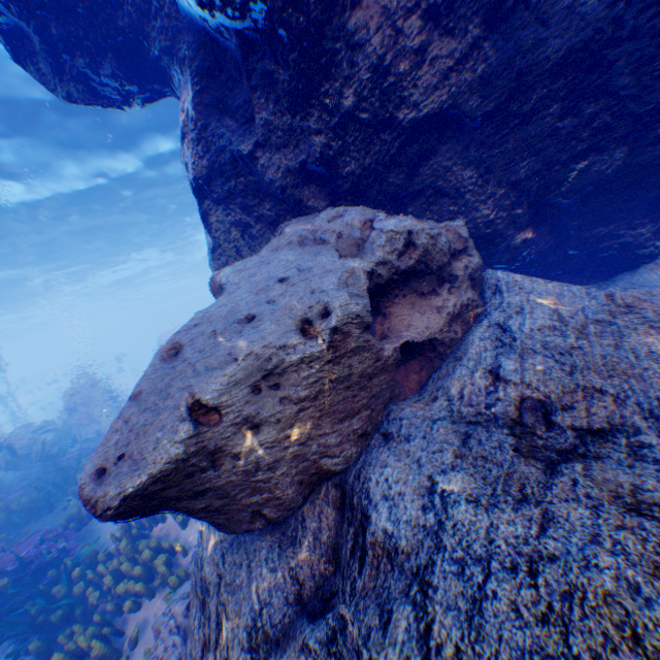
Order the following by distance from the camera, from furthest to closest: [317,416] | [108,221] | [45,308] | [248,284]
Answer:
[45,308] > [108,221] > [248,284] > [317,416]

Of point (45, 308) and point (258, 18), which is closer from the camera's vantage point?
point (258, 18)

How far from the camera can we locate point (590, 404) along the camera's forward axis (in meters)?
2.20

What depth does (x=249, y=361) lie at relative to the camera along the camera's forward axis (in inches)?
100

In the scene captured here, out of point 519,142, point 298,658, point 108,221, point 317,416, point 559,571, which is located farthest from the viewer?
point 108,221

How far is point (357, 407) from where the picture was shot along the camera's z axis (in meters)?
2.75

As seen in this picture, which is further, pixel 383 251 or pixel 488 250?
pixel 488 250

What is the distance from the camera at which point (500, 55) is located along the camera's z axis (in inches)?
118

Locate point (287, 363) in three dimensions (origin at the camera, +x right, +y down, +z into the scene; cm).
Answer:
(-33, 26, 257)

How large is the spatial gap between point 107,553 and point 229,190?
7146 millimetres

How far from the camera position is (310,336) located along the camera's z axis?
2.61 m

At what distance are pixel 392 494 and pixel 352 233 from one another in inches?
93.5

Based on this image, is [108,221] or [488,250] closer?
[488,250]

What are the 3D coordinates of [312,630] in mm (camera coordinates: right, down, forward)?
(-102, 1795, 1971)

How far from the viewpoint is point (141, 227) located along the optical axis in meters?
23.4

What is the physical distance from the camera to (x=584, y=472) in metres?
1.76

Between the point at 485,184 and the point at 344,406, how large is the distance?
3158 mm

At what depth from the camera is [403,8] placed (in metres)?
2.88

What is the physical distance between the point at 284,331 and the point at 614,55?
3654 millimetres

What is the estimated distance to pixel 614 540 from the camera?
1.36 m

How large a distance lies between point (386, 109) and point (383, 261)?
159cm

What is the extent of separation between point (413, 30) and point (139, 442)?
4075 millimetres

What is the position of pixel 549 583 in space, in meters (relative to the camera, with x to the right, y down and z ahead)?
(0.89, 1.02, 1.33)
